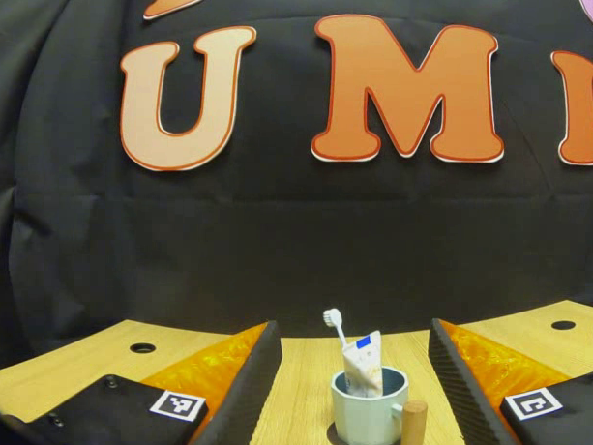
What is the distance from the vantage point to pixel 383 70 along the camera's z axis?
1.578ft

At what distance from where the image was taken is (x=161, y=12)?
1.657 ft

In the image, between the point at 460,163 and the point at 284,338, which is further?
the point at 284,338

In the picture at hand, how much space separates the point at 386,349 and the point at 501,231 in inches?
13.97

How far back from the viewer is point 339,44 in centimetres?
47.7

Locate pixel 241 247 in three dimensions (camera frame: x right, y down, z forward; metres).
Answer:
(-0.105, 0.053, 0.578)

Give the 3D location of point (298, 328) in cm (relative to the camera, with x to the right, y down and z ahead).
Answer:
(-0.3, 24.7, 60.6)

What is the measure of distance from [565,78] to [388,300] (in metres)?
0.69

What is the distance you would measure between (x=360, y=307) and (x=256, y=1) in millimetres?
739

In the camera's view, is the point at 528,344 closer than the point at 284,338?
Yes

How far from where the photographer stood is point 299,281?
1.910ft

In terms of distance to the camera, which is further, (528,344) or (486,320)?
(486,320)

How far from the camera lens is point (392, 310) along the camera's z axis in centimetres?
57.8

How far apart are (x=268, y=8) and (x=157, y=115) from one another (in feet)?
1.07

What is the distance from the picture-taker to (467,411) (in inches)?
2.84

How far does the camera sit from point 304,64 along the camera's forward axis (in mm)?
493

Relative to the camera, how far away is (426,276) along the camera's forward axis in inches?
21.94

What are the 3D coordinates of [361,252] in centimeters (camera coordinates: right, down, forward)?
(11.8, 6.3, 55.9)

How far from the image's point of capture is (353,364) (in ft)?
0.81

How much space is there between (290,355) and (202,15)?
0.80m

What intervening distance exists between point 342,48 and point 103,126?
53.4 centimetres
